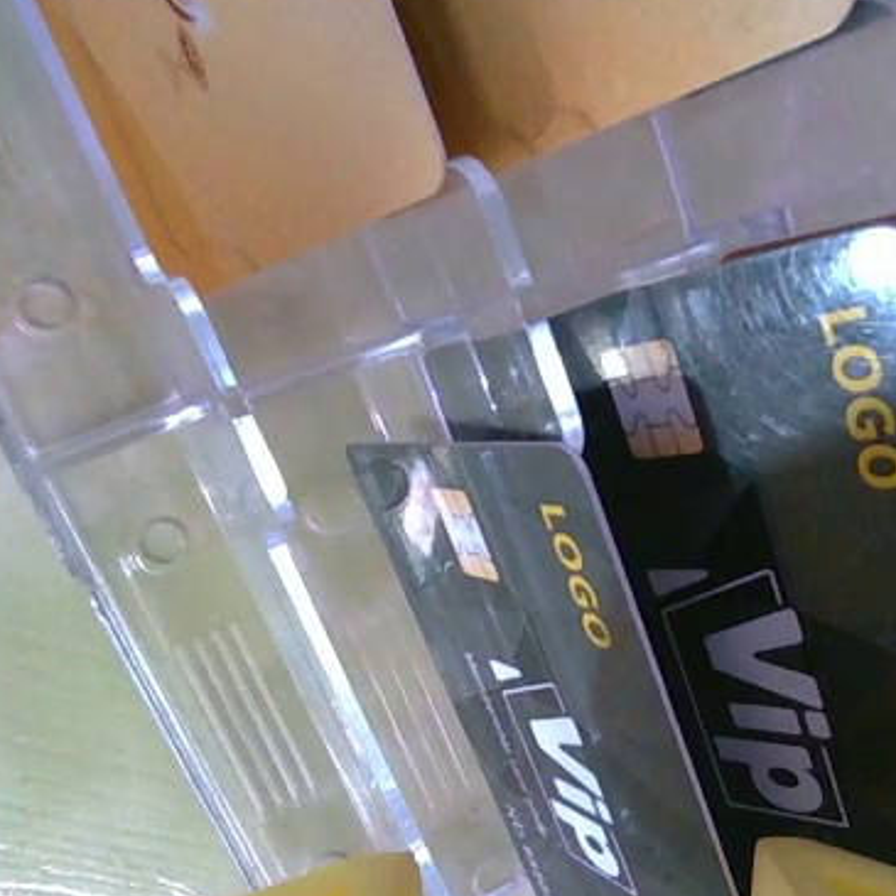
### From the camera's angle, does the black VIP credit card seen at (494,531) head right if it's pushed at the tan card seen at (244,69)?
no

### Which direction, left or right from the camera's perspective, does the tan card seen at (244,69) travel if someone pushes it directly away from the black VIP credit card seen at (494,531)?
left

